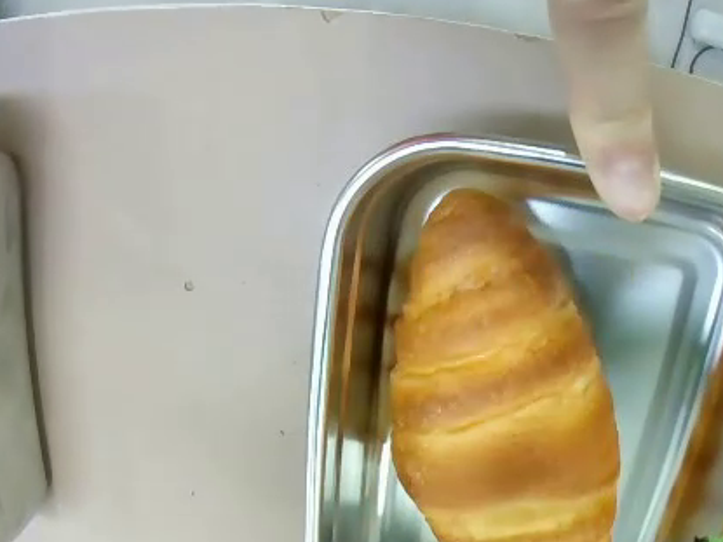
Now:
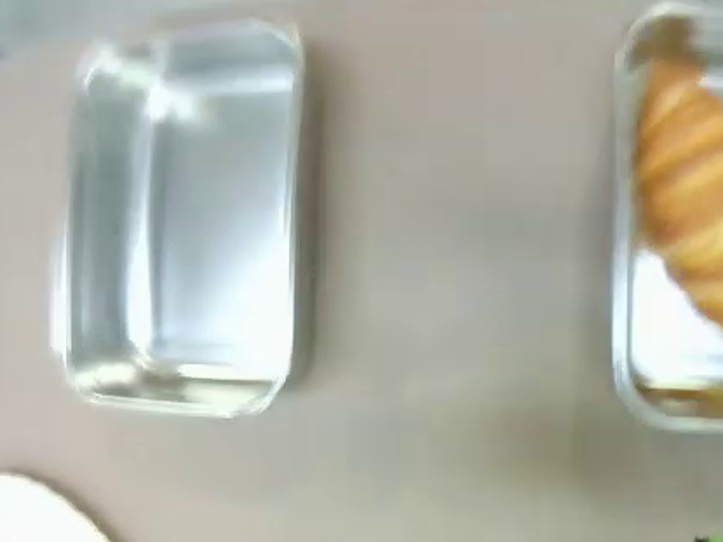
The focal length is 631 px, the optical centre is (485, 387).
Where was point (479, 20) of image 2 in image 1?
[207, 69]
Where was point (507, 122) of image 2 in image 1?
[233, 244]
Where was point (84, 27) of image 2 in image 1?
out of view
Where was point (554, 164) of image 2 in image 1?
[293, 315]
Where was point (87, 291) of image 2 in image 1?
out of view
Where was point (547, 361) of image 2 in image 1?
out of view
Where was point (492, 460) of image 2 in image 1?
out of view
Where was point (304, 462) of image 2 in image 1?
out of view
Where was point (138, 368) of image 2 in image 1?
out of view
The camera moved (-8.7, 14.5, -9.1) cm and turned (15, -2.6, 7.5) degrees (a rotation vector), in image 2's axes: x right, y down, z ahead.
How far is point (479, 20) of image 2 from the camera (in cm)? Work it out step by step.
Match in image 1: (207, 69)
Lens distortion: too large to triangulate
Depth by eye ~ 28.3 cm
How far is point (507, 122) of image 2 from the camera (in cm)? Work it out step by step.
Match in image 1: (233, 244)
Lens distortion: too large to triangulate
Depth by eye ~ 29.1 cm
